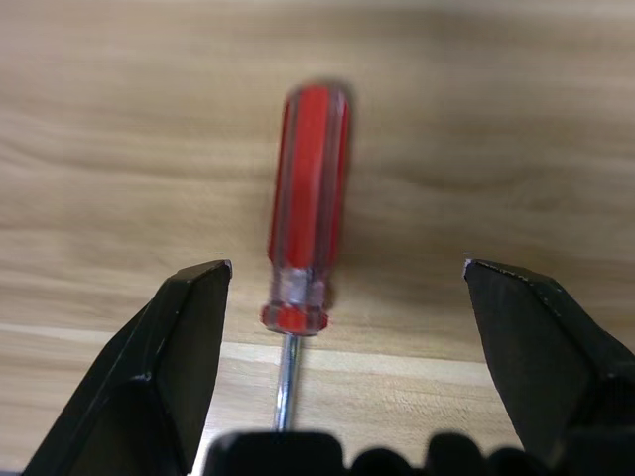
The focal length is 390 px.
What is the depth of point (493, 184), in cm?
14.3
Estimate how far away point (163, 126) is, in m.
0.154
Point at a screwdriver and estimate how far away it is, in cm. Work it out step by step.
Location: (308, 205)
Opposite edges: (269, 253), (333, 260)
Apparent size = √((333 − 269)² + (260 − 253)²) = 64 px
Real size ≈ 2.2 cm
Distance from the camera = focal length × real size ÷ apparent size = 390 × 2.2 ÷ 64 = 13.4 cm
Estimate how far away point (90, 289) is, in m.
0.152
